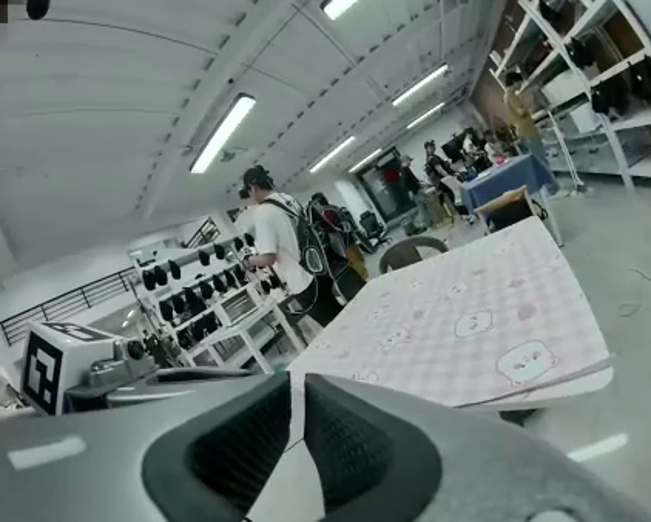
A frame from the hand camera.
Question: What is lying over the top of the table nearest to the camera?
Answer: A checked covering with cartoon animal faces is lying over the top of the nearest table.

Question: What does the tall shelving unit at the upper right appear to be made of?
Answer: The tall shelving unit appears to be made of white-painted metal.

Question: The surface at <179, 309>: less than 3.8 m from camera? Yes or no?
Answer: Yes

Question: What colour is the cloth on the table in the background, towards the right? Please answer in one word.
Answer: Blue

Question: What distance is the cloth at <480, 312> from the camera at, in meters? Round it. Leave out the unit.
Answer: 0.4

